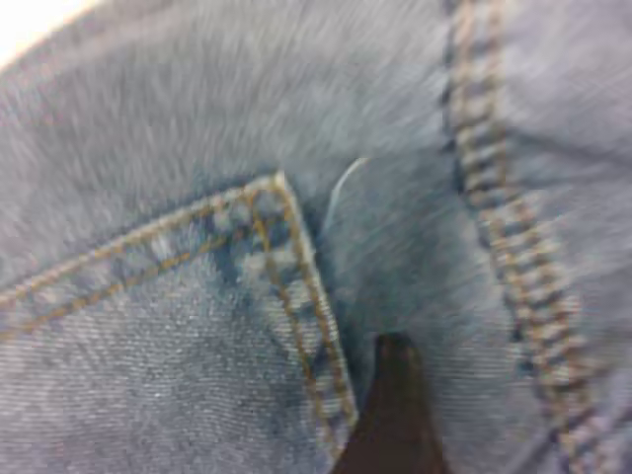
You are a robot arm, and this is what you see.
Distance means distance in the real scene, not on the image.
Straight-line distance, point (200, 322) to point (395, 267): 41 mm.
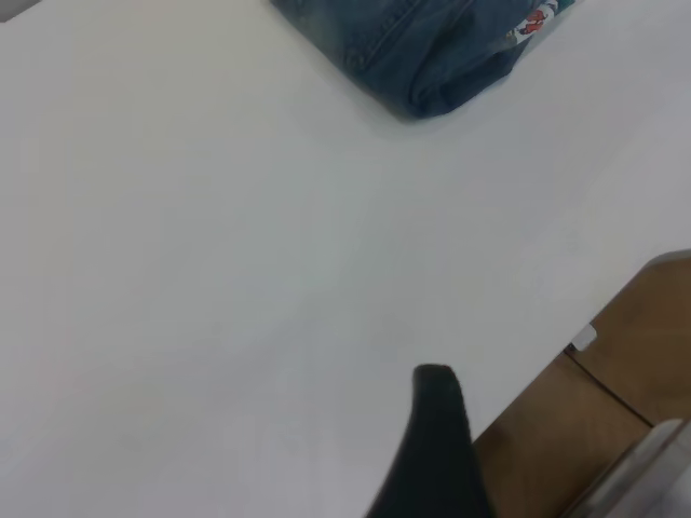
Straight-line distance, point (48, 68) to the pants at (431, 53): 355 mm.
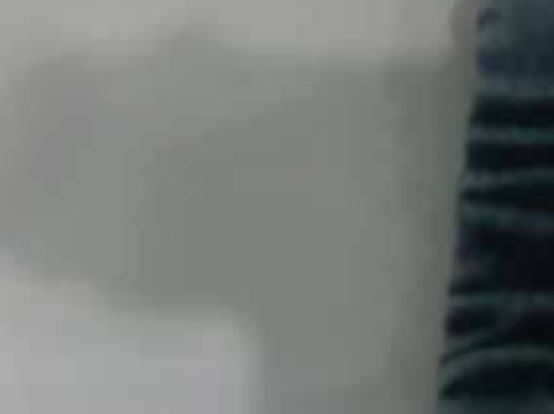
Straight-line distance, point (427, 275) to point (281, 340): 20 mm.
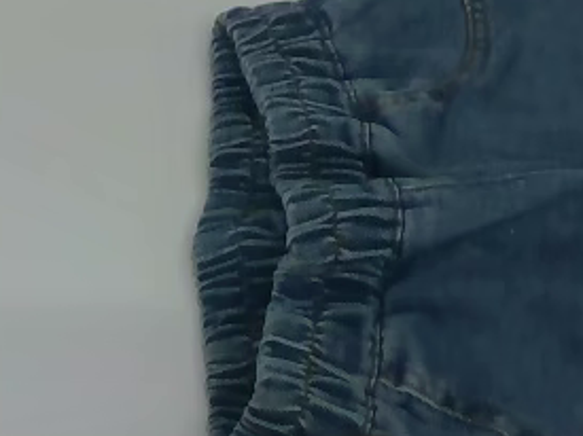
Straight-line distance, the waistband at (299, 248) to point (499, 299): 76 mm.
